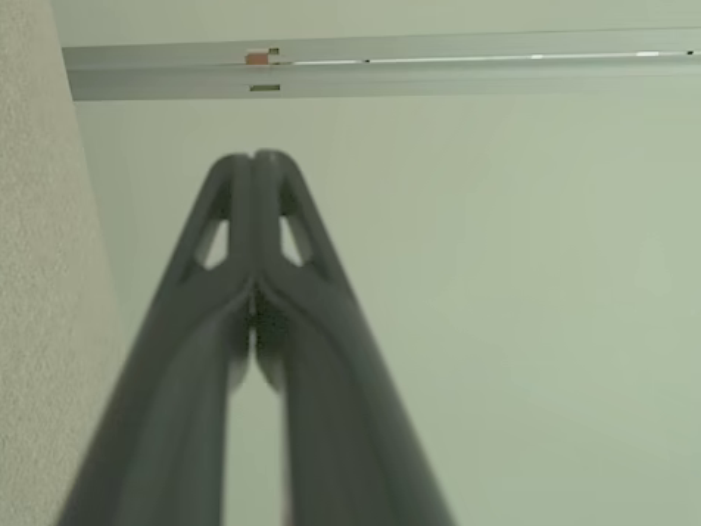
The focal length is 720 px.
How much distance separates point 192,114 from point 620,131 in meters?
0.474

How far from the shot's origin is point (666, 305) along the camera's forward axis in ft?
3.289

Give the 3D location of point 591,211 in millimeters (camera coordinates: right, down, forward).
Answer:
(275, -65, 894)

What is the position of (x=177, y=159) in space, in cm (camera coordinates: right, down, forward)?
(-20.8, -12.4, 84.7)

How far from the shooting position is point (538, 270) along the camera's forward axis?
951 millimetres

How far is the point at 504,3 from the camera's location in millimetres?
741

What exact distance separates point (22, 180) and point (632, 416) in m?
1.000

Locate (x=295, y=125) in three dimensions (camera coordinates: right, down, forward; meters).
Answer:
(-0.062, -0.158, 0.819)

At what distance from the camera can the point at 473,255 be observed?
3.073 ft

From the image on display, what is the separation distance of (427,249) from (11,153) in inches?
25.54

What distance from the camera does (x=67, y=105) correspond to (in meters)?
0.447

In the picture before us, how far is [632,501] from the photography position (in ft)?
4.218

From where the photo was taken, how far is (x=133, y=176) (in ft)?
2.818

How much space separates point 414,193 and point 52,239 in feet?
1.752

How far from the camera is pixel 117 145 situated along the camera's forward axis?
82.7cm

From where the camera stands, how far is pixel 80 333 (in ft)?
1.570
